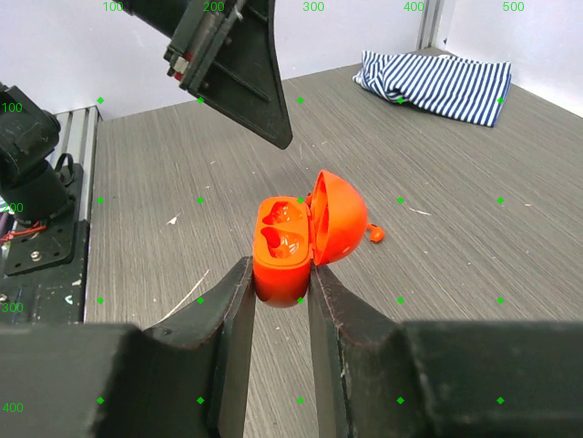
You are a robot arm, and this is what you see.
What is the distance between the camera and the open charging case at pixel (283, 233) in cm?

The z-distance from the camera to the open charging case at pixel (283, 233) is 13.1 cm.

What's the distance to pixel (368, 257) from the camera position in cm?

Pixel (368, 257) lies at roughly 37.0 cm from the camera.

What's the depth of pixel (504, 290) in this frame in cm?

Seen from the camera, pixel (504, 290) lies at a depth of 33.0 cm.

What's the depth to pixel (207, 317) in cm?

The distance between the lens and pixel (207, 317) is 8.5 cm.

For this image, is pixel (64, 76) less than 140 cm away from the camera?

Yes.

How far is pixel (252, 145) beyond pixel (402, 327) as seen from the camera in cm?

Subtracting the depth of pixel (402, 327) from that of pixel (252, 145) gives 50.5 cm.

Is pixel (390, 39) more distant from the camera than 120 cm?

No.

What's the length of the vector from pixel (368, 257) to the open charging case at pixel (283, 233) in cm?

The estimated distance from the open charging case at pixel (283, 233) to pixel (368, 257) is 25.6 cm.

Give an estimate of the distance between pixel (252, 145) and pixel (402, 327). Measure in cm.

Measured in 3D, the distance from pixel (252, 145) to pixel (402, 327) is 52.5 cm.

